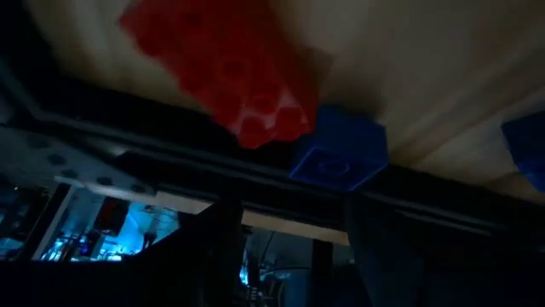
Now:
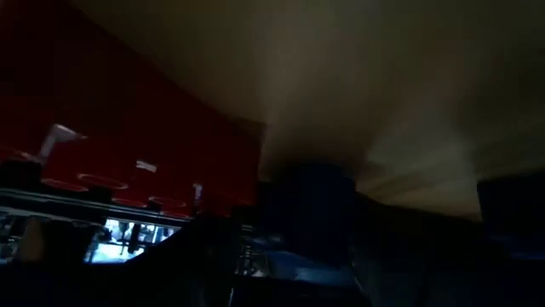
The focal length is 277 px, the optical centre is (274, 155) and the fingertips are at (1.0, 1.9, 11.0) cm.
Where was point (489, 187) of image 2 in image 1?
[518, 126]
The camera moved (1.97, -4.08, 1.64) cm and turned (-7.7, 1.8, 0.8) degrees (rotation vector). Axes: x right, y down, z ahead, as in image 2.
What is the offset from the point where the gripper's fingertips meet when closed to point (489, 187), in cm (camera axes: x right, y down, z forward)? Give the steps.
Match in image 1: (518, 126)
Lens distortion: small
Corrected for the turn = (518, 126) rotated by (7.7, -1.8, -0.8) degrees = (508, 86)
Shift in y = 86 − 187 = -101 px
Pixels from centre = 86 − 155 = -69 px
Depth = (focal length × move down − pixels from centre × move ahead) ÷ shift = (277 × (-4.08) − (-69) × 1.64) ÷ (-101) = (-1130.16 − (-113.16)) ÷ (-101) = -1017 ÷ (-101) = 10.1 cm
Right of the camera ≈ 8.0 cm
Down from the camera ≈ 1.2 cm
Offset = (right, down, depth) − fingertips = (8.0, 1.2, 10.1) − (1.0, 1.9, 11.0) = (7.0, -0.7, -0.9) cm
Between the fingers? no
